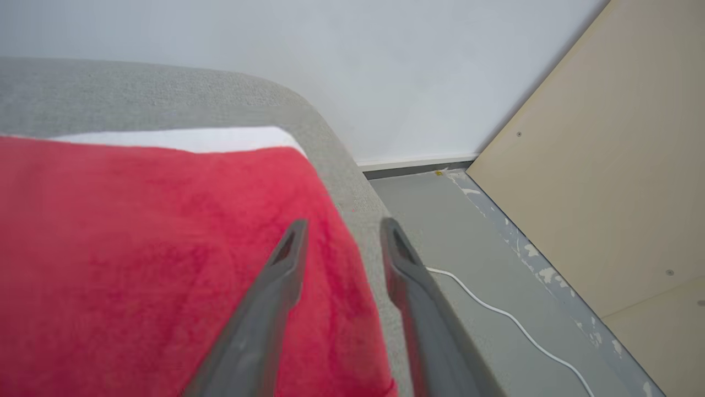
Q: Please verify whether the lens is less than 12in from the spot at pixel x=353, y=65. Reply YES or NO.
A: NO
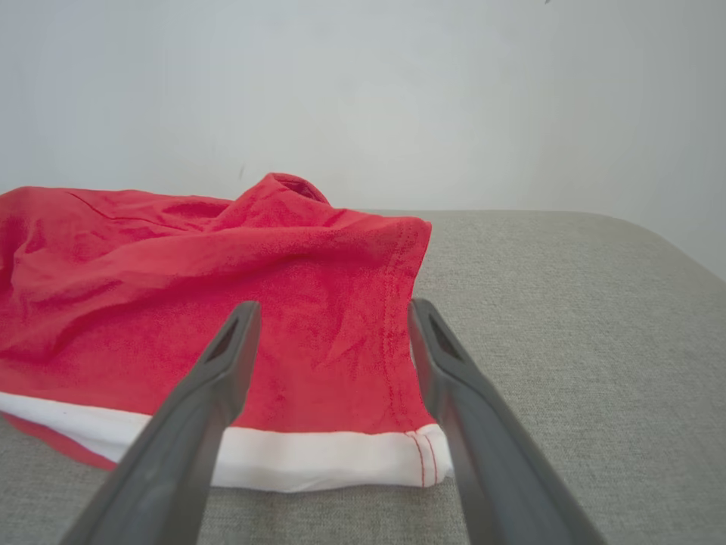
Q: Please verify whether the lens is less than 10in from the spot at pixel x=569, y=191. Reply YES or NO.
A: NO
